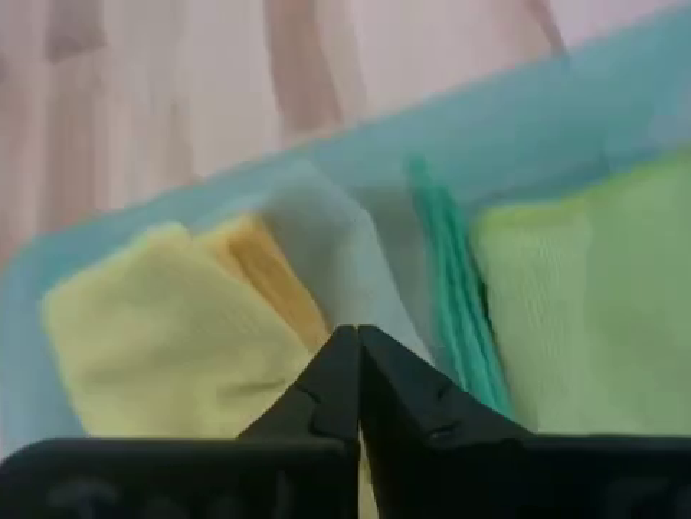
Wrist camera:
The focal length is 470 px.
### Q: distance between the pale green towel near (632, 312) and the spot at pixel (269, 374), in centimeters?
approx 12.8 cm

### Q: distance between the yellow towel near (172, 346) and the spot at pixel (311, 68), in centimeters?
approx 15.5 cm

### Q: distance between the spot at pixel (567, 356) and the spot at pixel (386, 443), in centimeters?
approx 11.3 cm

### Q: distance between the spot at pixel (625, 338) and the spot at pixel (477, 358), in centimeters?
approx 5.1 cm

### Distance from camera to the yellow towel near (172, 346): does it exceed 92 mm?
Yep

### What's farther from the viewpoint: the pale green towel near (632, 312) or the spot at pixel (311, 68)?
That would be the spot at pixel (311, 68).

